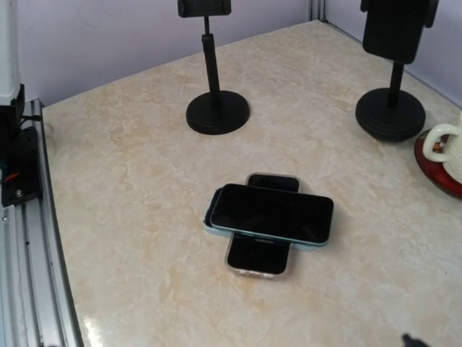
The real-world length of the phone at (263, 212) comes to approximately 0.144 m.
